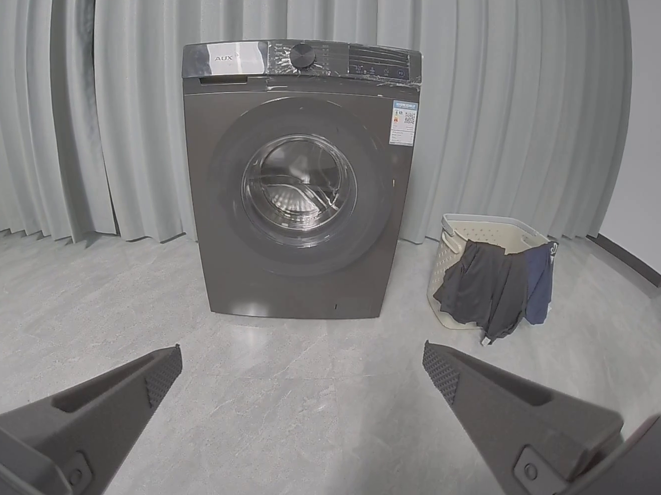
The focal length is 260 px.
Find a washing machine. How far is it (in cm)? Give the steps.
Pixel: (301, 182)
Edge pixels: (190, 176), (408, 182)
Span in pixels = √((408 − 190)² + (182 − 176)²) = 218 px
Real span ≈ 58.0 cm
Depth = focal length × real span ÷ span in pixels = 260 × 58.0 ÷ 218 = 69.2 cm
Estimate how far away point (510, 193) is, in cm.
124.0
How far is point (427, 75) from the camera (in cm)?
105.4
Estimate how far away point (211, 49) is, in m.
0.530
